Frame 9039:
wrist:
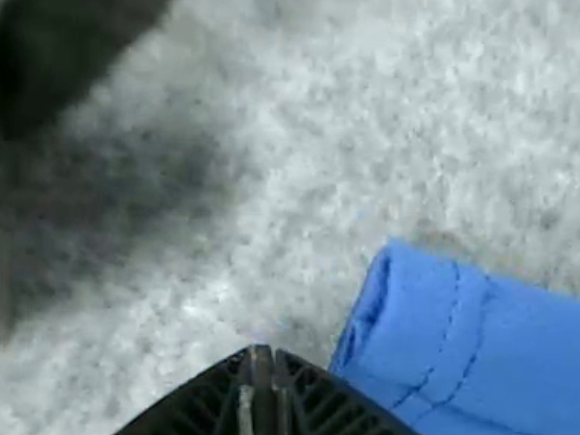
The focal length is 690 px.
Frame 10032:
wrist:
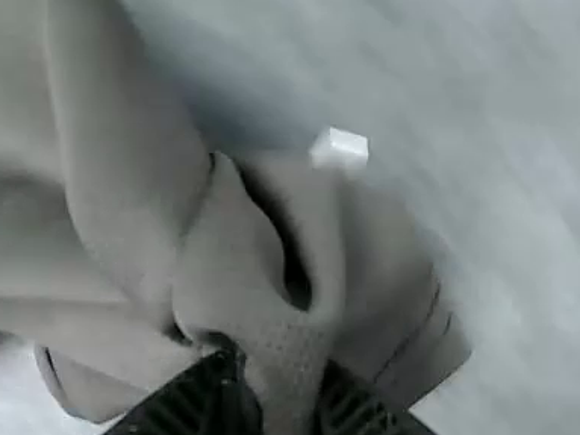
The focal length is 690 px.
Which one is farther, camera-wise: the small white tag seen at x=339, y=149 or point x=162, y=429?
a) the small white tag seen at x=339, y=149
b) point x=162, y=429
a
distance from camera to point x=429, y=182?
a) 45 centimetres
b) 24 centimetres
b
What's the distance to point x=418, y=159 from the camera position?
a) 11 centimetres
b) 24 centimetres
b
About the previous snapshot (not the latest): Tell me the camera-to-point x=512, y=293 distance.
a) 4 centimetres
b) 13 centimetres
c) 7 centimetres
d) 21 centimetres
b
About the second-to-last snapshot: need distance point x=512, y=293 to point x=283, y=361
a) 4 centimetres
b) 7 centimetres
a
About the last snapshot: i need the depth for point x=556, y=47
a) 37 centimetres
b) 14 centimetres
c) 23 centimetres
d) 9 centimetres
c
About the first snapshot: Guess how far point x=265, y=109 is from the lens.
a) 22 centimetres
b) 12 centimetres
b
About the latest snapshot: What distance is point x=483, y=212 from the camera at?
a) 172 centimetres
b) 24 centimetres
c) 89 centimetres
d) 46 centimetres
b
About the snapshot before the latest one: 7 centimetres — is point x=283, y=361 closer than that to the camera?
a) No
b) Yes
a
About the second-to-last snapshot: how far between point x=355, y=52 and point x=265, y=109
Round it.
2 centimetres
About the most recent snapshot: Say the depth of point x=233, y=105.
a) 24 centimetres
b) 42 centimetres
a
